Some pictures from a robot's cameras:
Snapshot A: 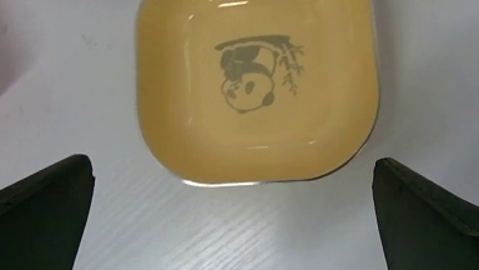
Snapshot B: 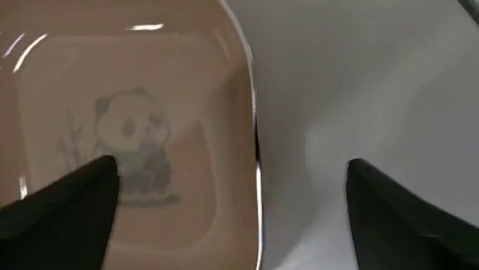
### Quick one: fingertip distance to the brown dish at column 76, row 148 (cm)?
9.2

